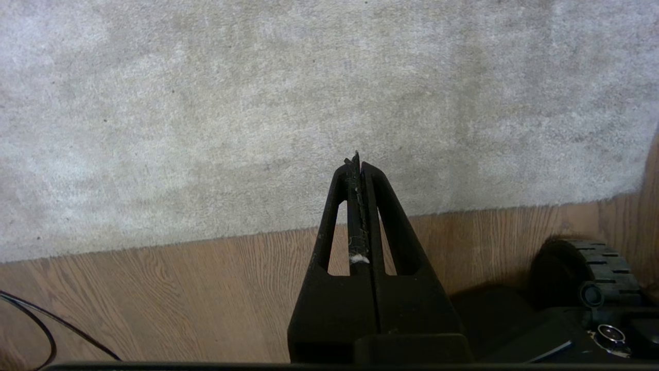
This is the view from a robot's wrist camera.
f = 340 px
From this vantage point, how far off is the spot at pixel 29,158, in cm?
50.2 centimeters.

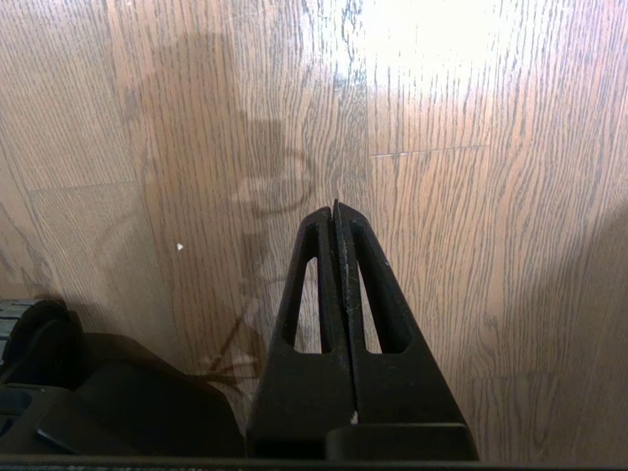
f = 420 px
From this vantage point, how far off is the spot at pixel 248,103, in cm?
42.8 centimeters.

